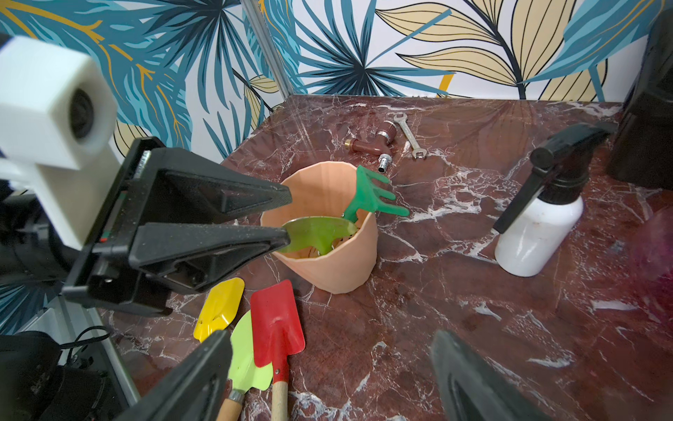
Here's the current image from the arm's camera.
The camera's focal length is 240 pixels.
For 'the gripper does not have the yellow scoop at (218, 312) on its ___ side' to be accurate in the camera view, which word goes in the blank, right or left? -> right
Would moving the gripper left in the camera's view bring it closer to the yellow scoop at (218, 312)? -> yes
